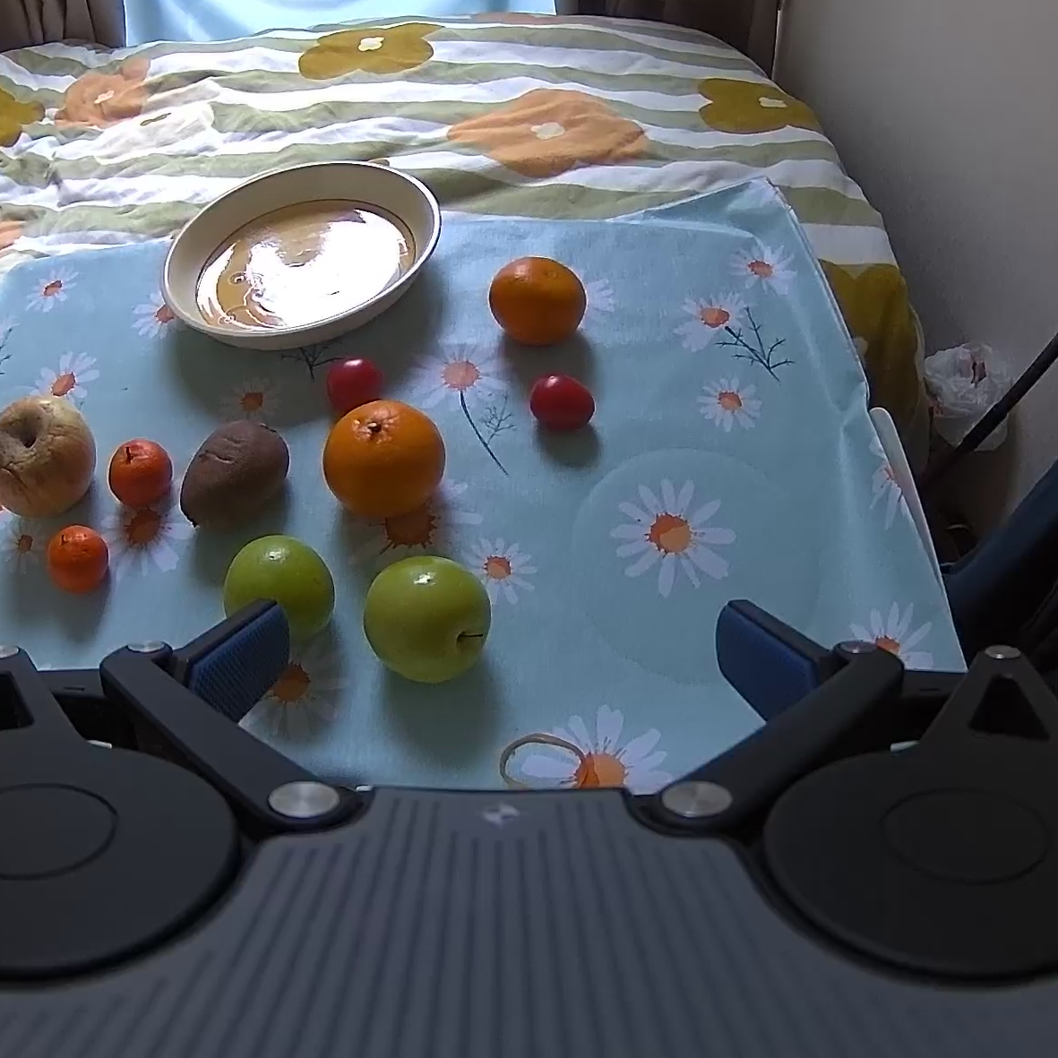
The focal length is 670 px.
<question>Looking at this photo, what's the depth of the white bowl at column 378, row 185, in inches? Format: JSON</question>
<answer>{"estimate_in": 19.0}</answer>
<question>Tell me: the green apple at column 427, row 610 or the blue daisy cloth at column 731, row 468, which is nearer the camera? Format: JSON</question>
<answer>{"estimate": "green apple"}</answer>
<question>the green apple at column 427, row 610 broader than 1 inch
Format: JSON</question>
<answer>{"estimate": true}</answer>
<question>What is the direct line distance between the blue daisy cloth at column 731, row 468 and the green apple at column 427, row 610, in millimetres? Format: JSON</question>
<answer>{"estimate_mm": 191}</answer>
